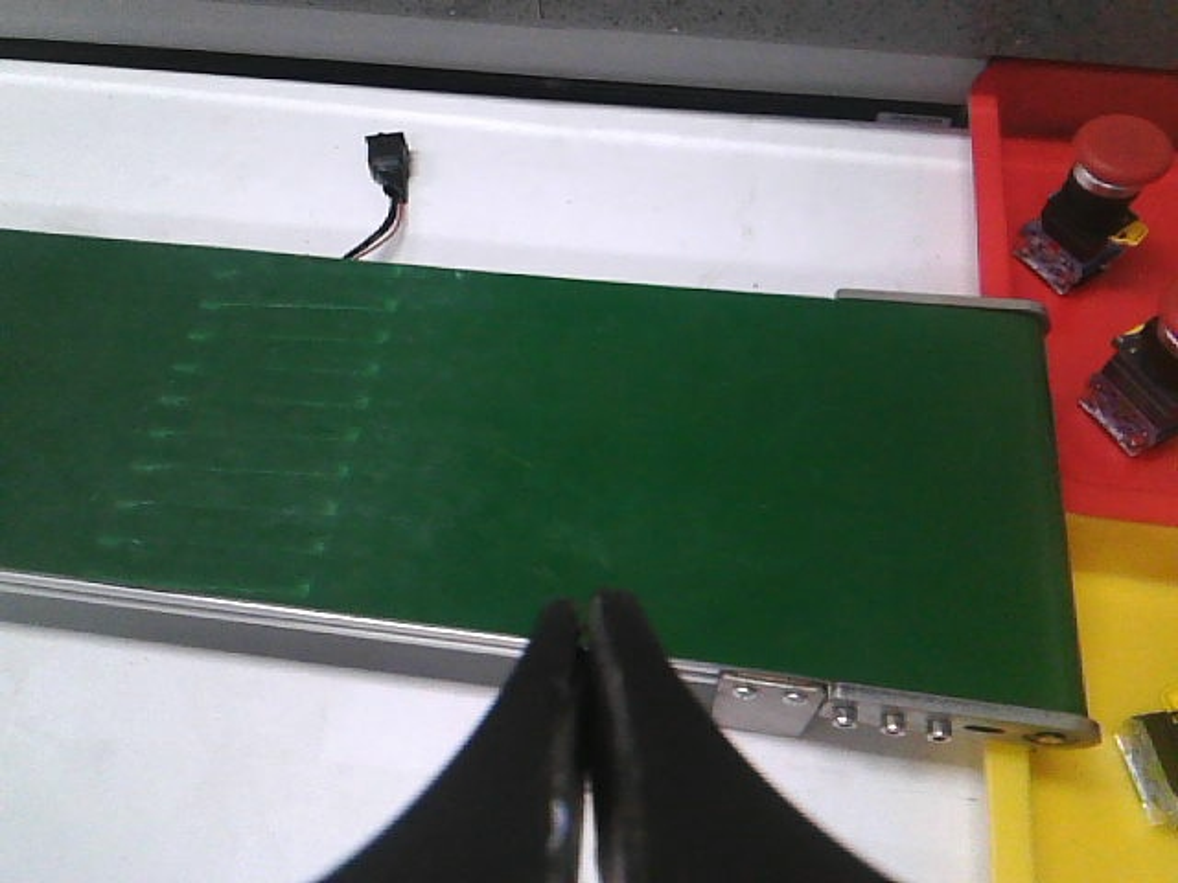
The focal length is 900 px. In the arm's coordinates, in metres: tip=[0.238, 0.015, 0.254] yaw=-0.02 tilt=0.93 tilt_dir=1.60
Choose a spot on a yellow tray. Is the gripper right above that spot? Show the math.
Yellow tray: at (1070, 823)
Where the gripper would land: (648, 855)
Gap right in the image ≈ 0.145 m
Gap up in the image ≈ 0.016 m
Image right, in the arm's axes = (cos(yaw), sin(yaw)) = (cos(-0.02), sin(-0.02)) = (1.000, -0.020)
Image up, in the arm's axes = (-sin(yaw), cos(yaw)) = (0.020, 1.000)
Move = gap right · image right + gap up · image up = 0.145 · (1.000, -0.020) + 0.016 · (0.020, 1.000) = (0.145, 0.013) m
Target = tip + move = (0.238, 0.015) + (0.145, 0.013) = (0.383, 0.028) m
Distance to move = √(0.145² + 0.013²) = 0.146 m
Lined up (within 0.02 m)? 0.146 ≥ 0.02, so no
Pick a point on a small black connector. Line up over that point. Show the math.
Small black connector: at (387, 148)
Where the gripper would land: (648, 855)
Gap right in the image ≈ -0.121 m
Gap up in the image ≈ 0.348 m
Image right, in the arm's axes = (cos(yaw), sin(yaw)) = (cos(-0.02), sin(-0.02)) = (1.000, -0.020)
Image up, in the arm's axes = (-sin(yaw), cos(yaw)) = (0.020, 1.000)
Move = gap right · image right + gap up · image up = -0.121 · (1.000, -0.020) + 0.348 · (0.020, 1.000) = (-0.114, 0.350) m
Target = tip + move = (0.238, 0.015) + (-0.114, 0.350) = (0.124, 0.365) m
Distance to move = √((-0.114)² + 0.350²) = 0.368 m
Already lined up (within 0.02 m)? 0.368 ≥ 0.02, so no
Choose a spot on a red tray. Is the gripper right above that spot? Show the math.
Red tray: at (1027, 105)
Where the gripper would land: (648, 855)
Gap right in the image ≈ 0.205 m
Gap up in the image ≈ 0.339 m
Image right, in the arm's axes = (cos(yaw), sin(yaw)) = (cos(-0.02), sin(-0.02)) = (1.000, -0.020)
Image up, in the arm's axes = (-sin(yaw), cos(yaw)) = (0.020, 1.000)
Move = gap right · image right + gap up · image up = 0.205 · (1.000, -0.020) + 0.339 · (0.020, 1.000) = (0.212, 0.335) m
Target = tip + move = (0.238, 0.015) + (0.212, 0.335) = (0.450, 0.350) m
Distance to move = √(0.212² + 0.335²) = 0.396 m
Lined up (within 0.02 m)? 0.396 ≥ 0.02, so no
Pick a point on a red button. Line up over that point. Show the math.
Red button: at (1123, 148)
Where the gripper would land: (648, 855)
Gap right in the image ≈ 0.204 m
Gap up in the image ≈ 0.251 m
Image right, in the arm's axes = (cos(yaw), sin(yaw)) = (cos(-0.02), sin(-0.02)) = (1.000, -0.020)
Image up, in the arm's axes = (-sin(yaw), cos(yaw)) = (0.020, 1.000)
Move = gap right · image right + gap up · image up = 0.204 · (1.000, -0.020) + 0.251 · (0.020, 1.000) = (0.209, 0.247) m
Target = tip + move = (0.238, 0.015) + (0.209, 0.247) = (0.447, 0.262) m
Distance to move = √(0.209² + 0.247²) = 0.324 m
Already lined up (within 0.02 m)? 0.324 ≥ 0.02, so no
